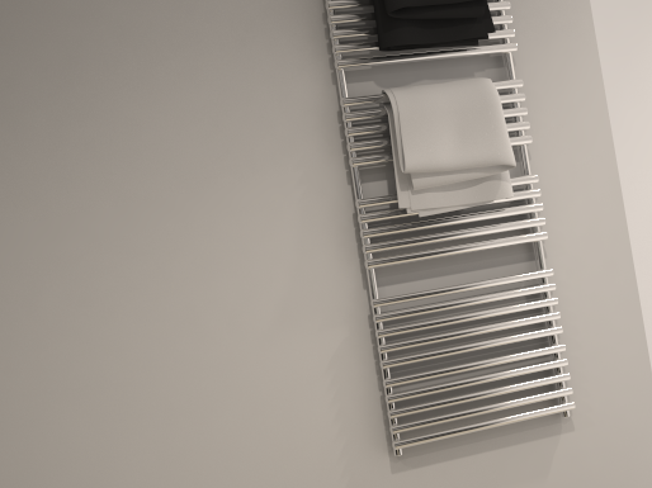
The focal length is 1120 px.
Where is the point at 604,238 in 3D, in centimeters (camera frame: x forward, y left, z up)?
(282, -70, 1)

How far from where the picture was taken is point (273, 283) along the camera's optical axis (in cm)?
253

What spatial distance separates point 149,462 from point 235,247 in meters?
0.49

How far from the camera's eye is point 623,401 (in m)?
2.82

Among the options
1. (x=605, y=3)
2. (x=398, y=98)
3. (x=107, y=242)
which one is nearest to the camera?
(x=107, y=242)

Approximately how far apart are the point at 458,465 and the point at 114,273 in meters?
0.92

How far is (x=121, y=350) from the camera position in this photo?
2410 millimetres

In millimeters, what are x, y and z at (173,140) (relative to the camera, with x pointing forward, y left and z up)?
(2461, 336, 229)

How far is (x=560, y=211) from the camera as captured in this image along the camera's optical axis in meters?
2.78

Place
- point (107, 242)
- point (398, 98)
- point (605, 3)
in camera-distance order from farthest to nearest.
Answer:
point (605, 3) > point (398, 98) > point (107, 242)

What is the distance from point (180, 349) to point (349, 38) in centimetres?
81

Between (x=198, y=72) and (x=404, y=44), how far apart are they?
0.47m

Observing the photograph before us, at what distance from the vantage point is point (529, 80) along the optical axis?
2765mm

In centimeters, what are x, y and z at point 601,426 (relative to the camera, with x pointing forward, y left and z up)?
(279, -67, -44)

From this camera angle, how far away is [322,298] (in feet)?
8.41

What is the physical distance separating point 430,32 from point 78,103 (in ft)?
2.70

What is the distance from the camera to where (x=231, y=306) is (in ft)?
8.18

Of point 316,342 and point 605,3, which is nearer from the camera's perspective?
point 316,342

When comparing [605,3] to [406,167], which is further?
[605,3]

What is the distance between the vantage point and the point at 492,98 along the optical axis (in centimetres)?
262

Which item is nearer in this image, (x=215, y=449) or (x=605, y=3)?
(x=215, y=449)

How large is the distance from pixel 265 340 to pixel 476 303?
51 centimetres

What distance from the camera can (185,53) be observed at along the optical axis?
8.13 feet
